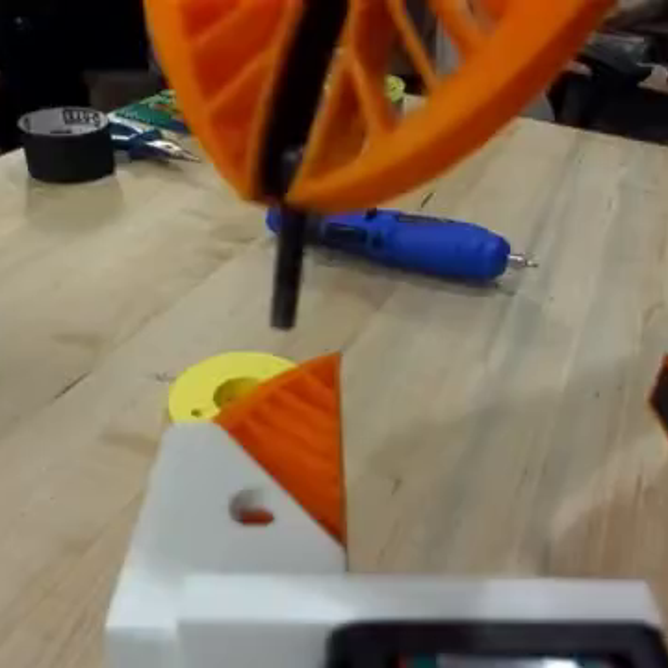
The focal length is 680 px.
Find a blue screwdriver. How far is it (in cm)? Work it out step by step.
Position in the image: (440, 247)
Endpoints: (417, 269), (426, 218)
Apparent size = √((426 − 417)² + (269 − 218)²) = 52 px
Actual size ≈ 4.2 cm
Distance = focal length × actual size ÷ apparent size = 680 × 4.2 ÷ 52 = 54.9 cm
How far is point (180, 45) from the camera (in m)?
0.104
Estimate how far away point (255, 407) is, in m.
0.164
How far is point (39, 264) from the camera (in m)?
0.542
